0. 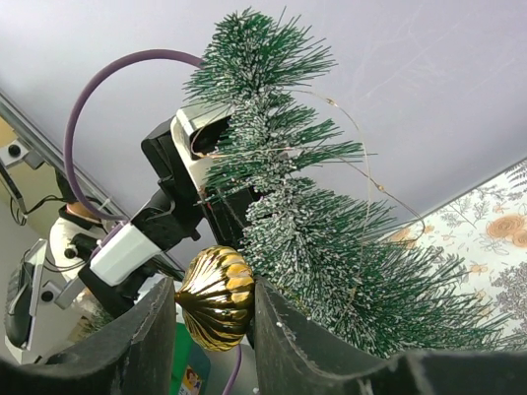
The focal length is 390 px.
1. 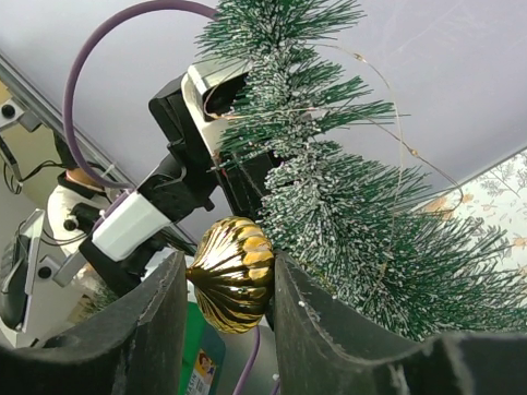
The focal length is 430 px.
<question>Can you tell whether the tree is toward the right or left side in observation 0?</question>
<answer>right</answer>
